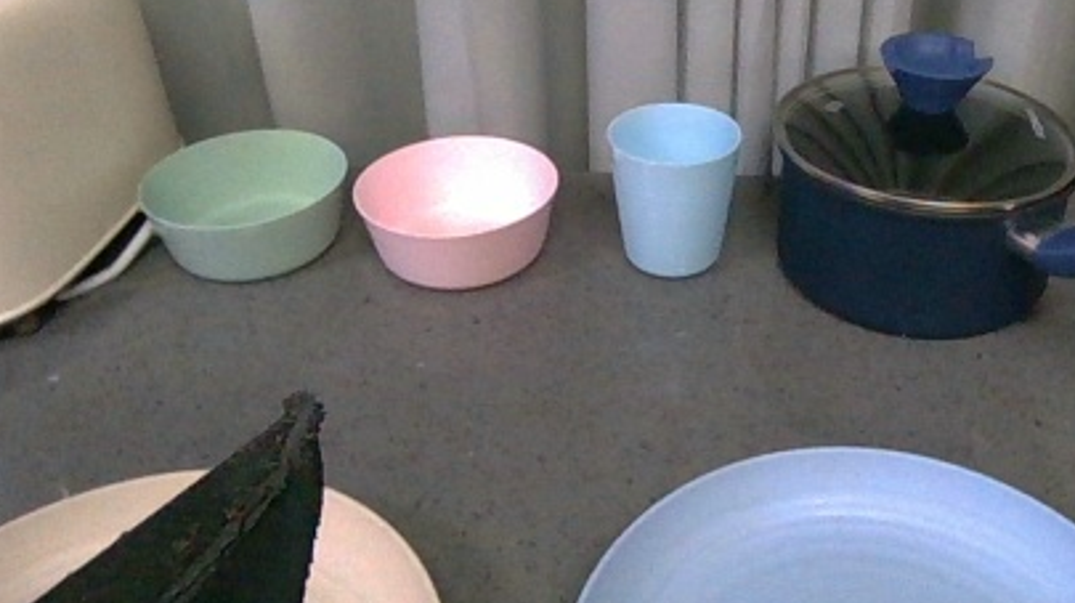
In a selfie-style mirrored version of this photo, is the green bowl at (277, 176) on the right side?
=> yes
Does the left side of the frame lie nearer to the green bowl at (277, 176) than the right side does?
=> yes
